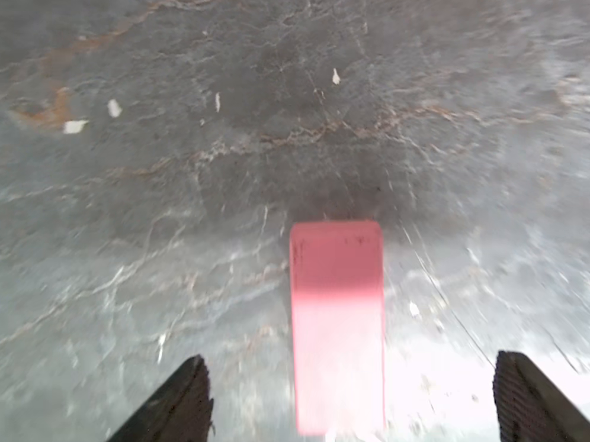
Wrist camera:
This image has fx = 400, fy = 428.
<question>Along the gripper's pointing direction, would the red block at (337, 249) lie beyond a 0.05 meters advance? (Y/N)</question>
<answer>N</answer>
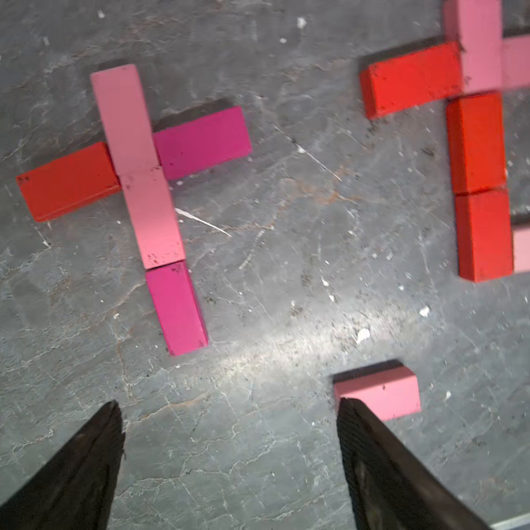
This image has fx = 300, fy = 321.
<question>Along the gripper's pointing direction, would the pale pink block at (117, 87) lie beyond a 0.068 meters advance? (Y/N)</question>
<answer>Y</answer>
